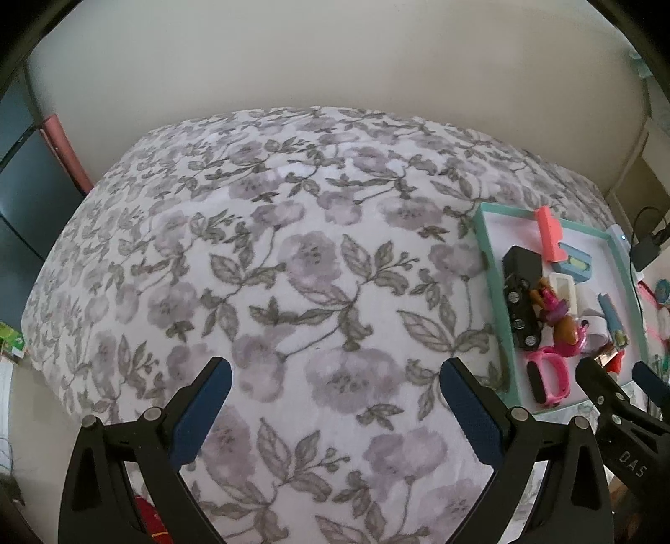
viewer distance to the black toy car @ 521,293 - 7.2 in.
estimated depth of the coral bracket @ 548,232 - 8.7 in.
the floral blanket @ 267,259 z distance from camera - 10.4 in.
closer: point 524,242 or the teal-rimmed shallow tray @ 495,276 - The teal-rimmed shallow tray @ 495,276.
greater camera distance (point 357,489, point 116,262) - Point 116,262.
point 184,274 depth (from camera) - 10.3 in.
point 442,488 z-depth - 5.9 in.
